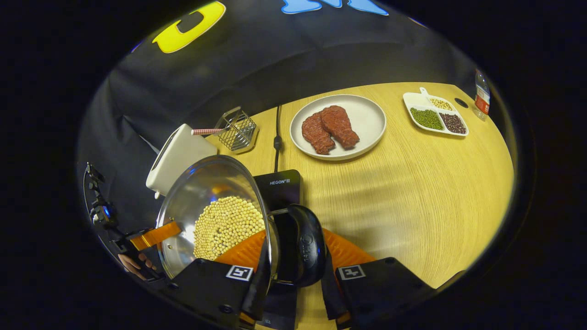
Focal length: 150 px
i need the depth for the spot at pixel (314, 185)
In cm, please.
25.7 cm
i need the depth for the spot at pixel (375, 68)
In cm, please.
30.3 cm
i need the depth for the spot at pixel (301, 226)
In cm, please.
10.1 cm
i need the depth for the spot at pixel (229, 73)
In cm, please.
34.4 cm
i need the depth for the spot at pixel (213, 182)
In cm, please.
22.6 cm
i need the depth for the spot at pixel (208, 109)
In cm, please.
46.0 cm
